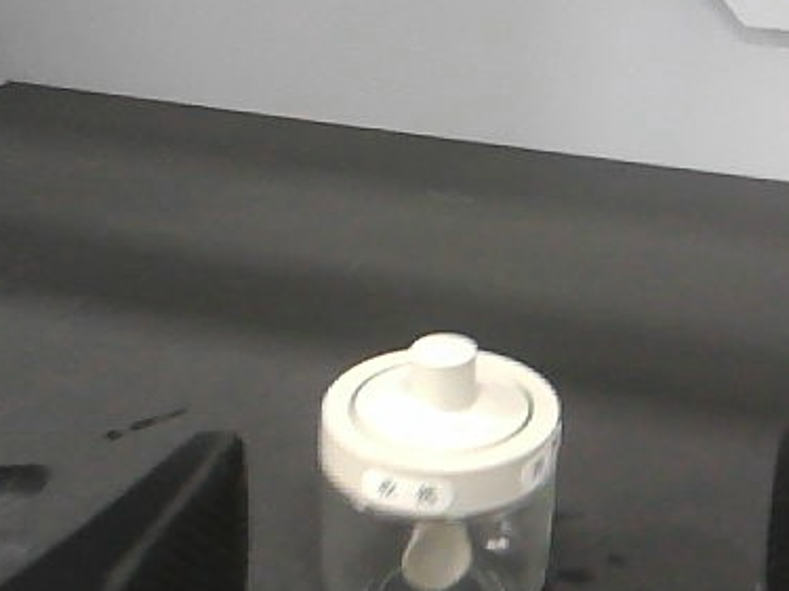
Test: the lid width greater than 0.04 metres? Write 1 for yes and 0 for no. 1
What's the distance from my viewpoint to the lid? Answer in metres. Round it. Close to 0.34 metres.
